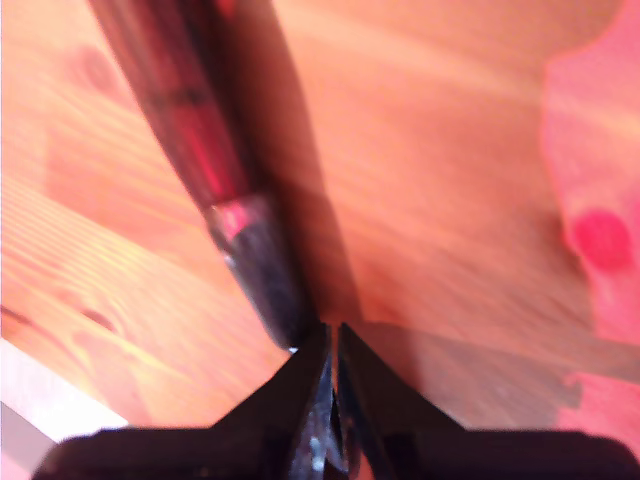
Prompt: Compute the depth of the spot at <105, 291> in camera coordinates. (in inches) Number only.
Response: 7.4

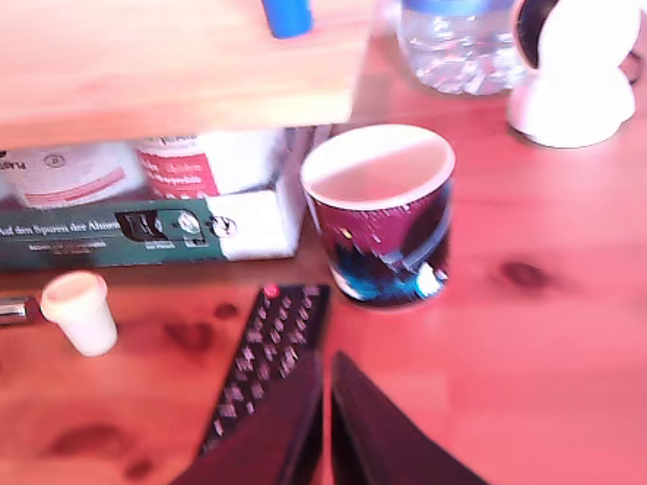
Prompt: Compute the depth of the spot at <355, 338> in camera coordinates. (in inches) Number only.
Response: 15.1

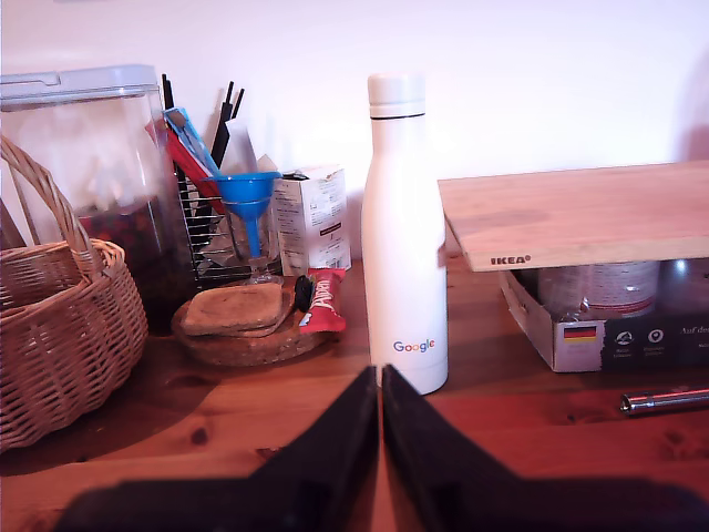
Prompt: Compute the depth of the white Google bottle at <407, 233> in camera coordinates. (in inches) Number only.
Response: 14.4

